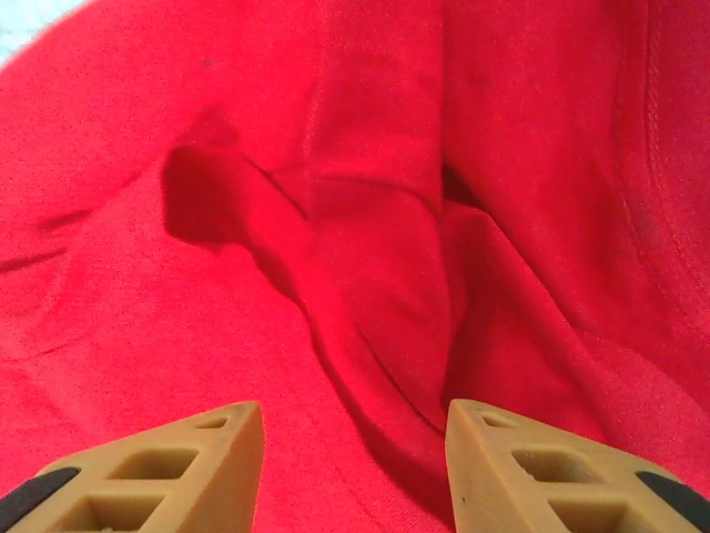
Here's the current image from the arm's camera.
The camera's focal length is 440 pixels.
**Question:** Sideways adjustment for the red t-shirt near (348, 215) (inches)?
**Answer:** left: 0.1

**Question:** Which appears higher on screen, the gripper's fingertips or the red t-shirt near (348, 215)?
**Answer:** the red t-shirt near (348, 215)

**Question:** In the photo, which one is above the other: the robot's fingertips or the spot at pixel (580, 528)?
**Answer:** the robot's fingertips

